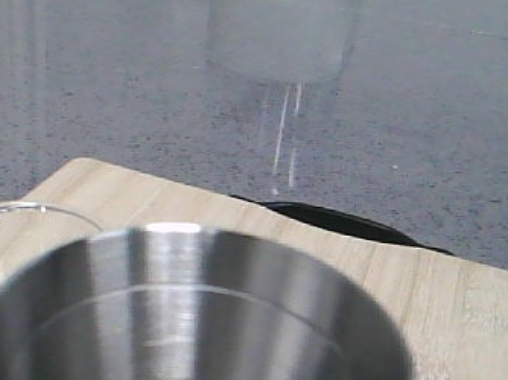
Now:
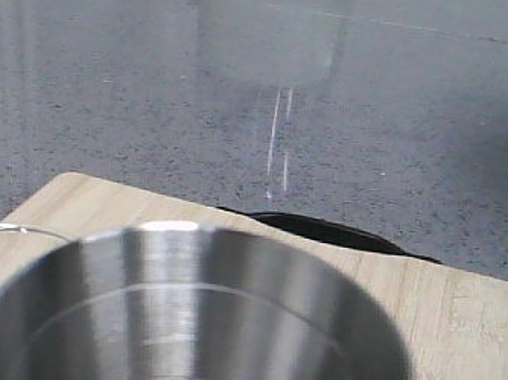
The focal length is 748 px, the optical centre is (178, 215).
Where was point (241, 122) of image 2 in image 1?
[253, 113]
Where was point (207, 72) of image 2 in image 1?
[219, 63]
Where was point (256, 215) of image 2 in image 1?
[268, 204]
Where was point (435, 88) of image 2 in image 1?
[448, 84]
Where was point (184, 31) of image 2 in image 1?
[197, 22]
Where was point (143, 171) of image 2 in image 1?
[155, 159]
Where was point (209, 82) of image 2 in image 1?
[221, 73]
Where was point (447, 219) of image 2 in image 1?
[460, 213]
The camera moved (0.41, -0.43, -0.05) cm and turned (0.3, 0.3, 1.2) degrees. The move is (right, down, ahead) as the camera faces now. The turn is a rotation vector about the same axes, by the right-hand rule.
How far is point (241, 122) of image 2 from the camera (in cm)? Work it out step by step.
Same point in image 1: (253, 113)
Lens distortion: small
Without the rotation = (253, 113) rotated by (-0.3, -0.3, -1.2) degrees = (247, 116)
Shift in x = 247 − 241 = 6 px, too small to triangulate
Depth by eye ≈ 51.1 cm
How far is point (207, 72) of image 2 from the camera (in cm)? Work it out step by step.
Same point in image 1: (219, 63)
Lens distortion: small
Without the rotation = (219, 63) rotated by (-0.3, -0.3, -1.2) degrees = (212, 66)
Shift in y = 66 − 72 = -6 px, too small to triangulate
Depth by eye ≈ 59.2 cm
